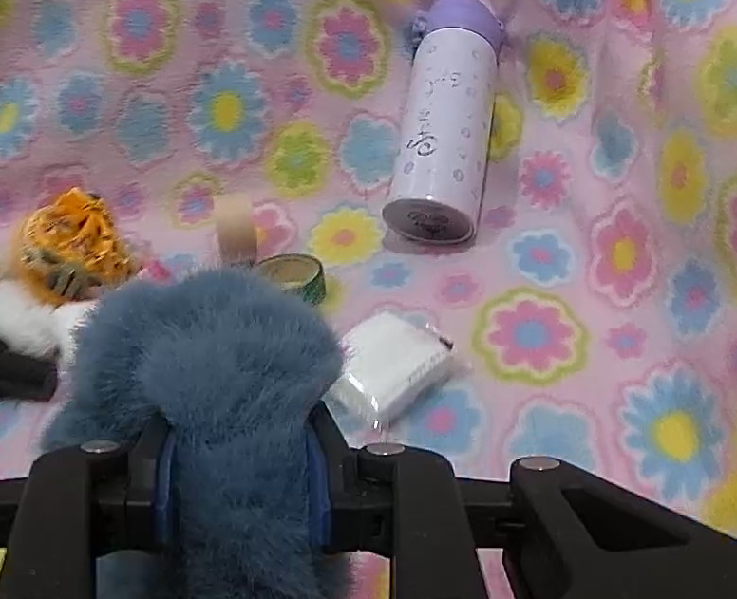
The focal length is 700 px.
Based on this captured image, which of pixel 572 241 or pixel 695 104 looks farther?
pixel 572 241

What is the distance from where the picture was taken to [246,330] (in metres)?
0.13

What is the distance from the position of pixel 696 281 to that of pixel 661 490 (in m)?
0.11

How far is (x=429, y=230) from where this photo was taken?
0.47 m

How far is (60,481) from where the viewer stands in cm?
8.0

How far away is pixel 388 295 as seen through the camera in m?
0.44

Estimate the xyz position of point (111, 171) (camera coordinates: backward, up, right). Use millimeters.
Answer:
(-527, 100, -199)

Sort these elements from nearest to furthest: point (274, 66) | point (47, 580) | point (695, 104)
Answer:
point (47, 580) < point (695, 104) < point (274, 66)

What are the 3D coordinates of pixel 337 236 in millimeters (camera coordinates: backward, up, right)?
(-499, 44, -21)

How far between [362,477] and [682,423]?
0.28m

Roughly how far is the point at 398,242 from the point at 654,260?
0.582ft

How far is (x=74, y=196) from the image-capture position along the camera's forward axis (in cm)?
45.2

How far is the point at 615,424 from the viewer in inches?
13.27

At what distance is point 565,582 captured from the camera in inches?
2.75

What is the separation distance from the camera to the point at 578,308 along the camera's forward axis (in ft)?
1.36

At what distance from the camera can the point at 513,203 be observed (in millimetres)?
494

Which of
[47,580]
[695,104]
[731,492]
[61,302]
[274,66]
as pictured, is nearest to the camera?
[47,580]

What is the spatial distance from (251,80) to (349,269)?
169mm

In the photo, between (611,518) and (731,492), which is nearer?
(611,518)

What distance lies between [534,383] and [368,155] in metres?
0.24

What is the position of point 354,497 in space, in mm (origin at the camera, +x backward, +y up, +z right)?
(-98, -28, -1)

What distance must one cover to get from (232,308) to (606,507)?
0.07 m

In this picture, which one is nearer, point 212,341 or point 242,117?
point 212,341
